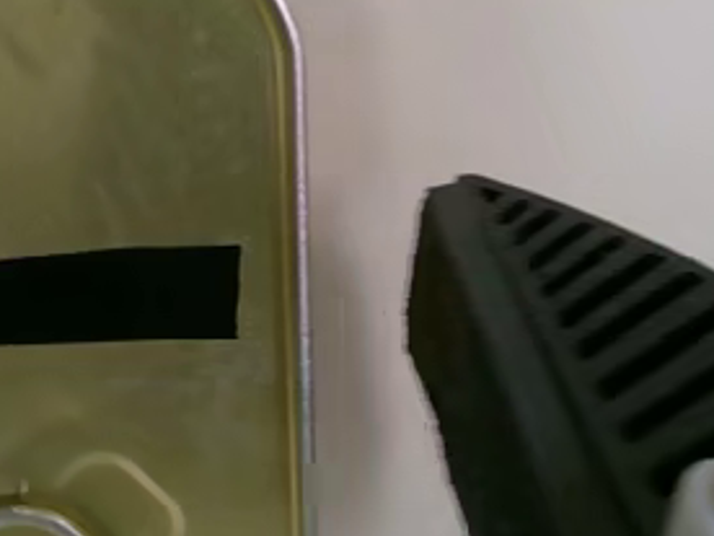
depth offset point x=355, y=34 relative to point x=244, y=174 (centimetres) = 4.5
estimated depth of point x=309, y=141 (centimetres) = 14.8
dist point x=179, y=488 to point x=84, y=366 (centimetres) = 1.6
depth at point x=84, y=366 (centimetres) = 10.1
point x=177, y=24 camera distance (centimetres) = 9.5
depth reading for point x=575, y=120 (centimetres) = 15.4
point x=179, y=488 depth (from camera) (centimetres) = 10.6
